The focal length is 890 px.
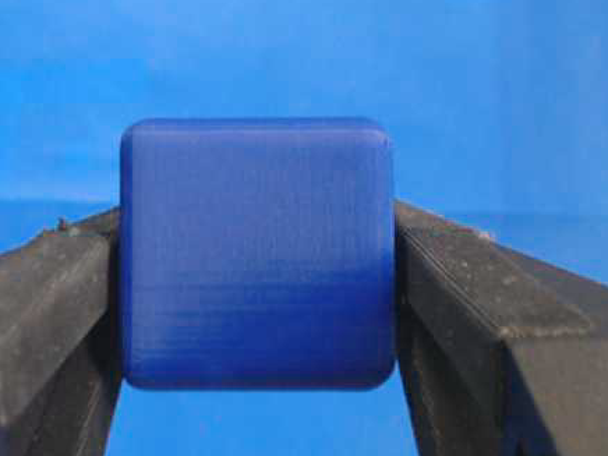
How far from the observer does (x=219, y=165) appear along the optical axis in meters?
0.138

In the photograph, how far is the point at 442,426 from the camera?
0.134 metres

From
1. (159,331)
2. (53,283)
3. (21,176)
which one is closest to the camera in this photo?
(53,283)

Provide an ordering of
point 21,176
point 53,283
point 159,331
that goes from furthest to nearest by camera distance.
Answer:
point 21,176
point 159,331
point 53,283

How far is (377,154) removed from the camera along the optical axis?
0.139 meters

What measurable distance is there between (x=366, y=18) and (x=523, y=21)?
0.068 meters

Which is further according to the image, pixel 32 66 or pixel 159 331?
pixel 32 66

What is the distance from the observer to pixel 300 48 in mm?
381

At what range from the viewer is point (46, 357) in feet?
0.366

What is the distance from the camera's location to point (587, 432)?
3.55 inches

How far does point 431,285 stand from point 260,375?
1.19 inches

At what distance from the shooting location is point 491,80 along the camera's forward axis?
382 mm

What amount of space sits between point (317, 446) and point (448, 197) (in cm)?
11.5

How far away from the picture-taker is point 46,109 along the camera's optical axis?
37.3cm

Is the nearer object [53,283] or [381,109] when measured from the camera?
[53,283]

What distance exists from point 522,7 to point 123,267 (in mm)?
296

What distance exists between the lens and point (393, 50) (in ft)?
1.254

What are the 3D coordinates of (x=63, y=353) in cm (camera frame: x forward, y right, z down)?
(12.1, -3.3, 1.7)

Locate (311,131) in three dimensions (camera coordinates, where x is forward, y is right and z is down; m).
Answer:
(0.139, 0.001, -0.015)

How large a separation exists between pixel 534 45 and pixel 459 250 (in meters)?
0.279

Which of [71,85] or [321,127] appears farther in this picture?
[71,85]

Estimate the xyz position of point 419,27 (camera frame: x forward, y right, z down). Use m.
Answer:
(0.384, 0.050, -0.087)

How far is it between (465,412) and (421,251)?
0.93 inches
